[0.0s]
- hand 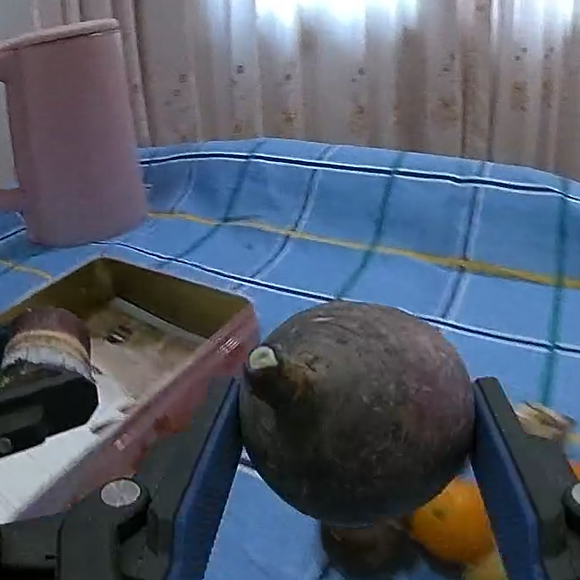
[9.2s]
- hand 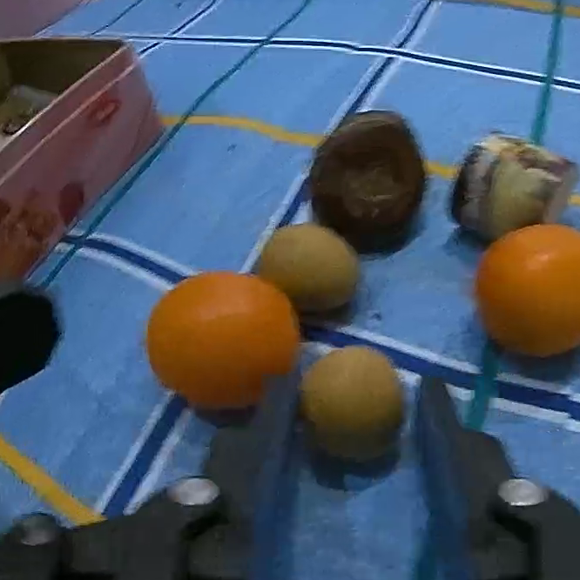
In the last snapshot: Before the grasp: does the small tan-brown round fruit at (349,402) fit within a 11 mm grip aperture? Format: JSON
{"value": false}
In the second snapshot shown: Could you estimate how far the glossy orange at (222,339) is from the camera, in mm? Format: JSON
{"value_mm": 123}
